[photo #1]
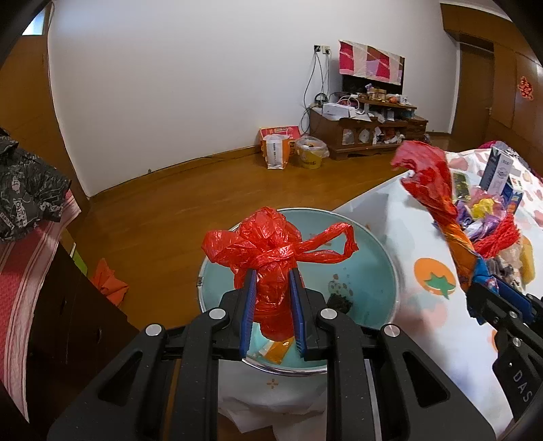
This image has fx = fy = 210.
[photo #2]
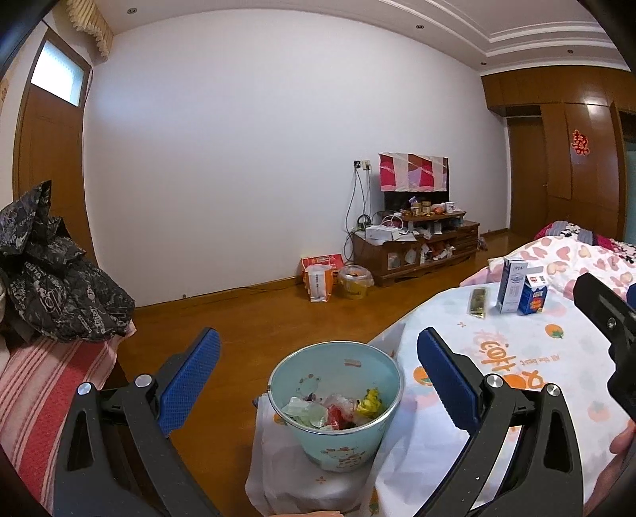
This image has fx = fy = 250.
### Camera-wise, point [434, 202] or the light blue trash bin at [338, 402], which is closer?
the light blue trash bin at [338, 402]

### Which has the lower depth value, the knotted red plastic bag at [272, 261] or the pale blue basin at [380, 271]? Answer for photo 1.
the knotted red plastic bag

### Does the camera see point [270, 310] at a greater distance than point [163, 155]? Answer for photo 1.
no

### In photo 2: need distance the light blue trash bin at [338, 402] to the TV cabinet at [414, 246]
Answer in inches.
approx. 72.8 inches

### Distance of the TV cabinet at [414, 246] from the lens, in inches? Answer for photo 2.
approx. 81.1 inches

